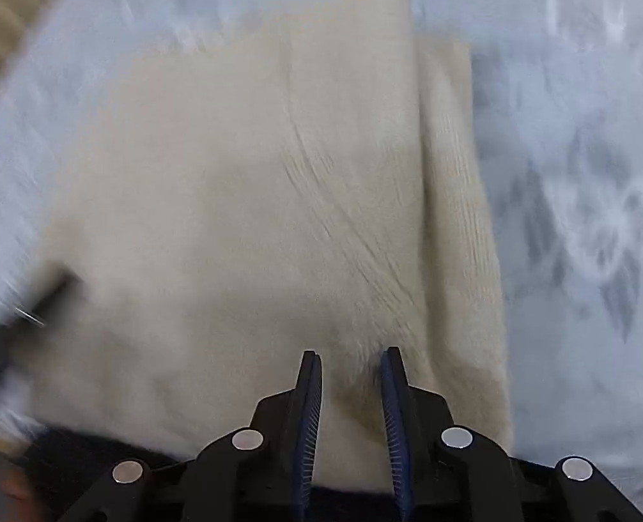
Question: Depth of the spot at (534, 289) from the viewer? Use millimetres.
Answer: The depth is 178 mm.

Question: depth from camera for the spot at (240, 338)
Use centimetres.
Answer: Looks like 19.0 cm.

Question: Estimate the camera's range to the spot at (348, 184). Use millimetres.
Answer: Looks like 188 mm.

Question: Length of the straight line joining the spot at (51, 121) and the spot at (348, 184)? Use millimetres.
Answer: Somewhere around 458 mm.

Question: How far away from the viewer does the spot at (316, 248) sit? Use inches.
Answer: I'd say 7.3 in.

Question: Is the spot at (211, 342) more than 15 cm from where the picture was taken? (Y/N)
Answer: Y

